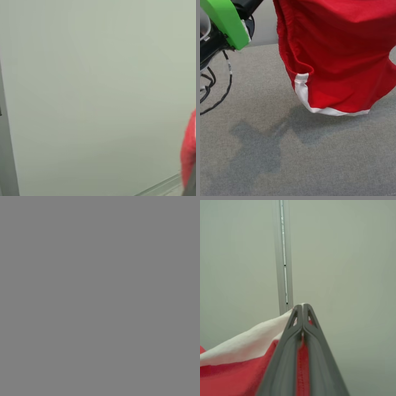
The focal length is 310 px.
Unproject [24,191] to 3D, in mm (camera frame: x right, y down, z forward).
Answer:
(-157, 212, 780)

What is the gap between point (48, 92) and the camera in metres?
0.708

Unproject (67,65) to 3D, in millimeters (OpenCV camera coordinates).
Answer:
(-56, -65, 706)

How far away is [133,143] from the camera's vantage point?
2.960 feet

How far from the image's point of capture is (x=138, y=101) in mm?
844

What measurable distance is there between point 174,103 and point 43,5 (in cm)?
45.8

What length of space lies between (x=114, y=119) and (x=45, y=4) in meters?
0.321

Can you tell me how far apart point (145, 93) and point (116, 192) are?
322 mm

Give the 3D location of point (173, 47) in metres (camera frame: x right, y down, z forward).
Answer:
(0.195, -0.139, 0.829)

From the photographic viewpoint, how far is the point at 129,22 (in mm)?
734

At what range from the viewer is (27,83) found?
2.235 feet

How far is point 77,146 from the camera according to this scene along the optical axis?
802 mm

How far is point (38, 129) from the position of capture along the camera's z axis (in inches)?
28.80

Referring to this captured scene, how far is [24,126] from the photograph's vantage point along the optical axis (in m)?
0.714

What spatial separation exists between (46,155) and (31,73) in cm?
19.8

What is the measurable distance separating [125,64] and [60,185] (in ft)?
1.116

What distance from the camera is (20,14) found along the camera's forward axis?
623 millimetres
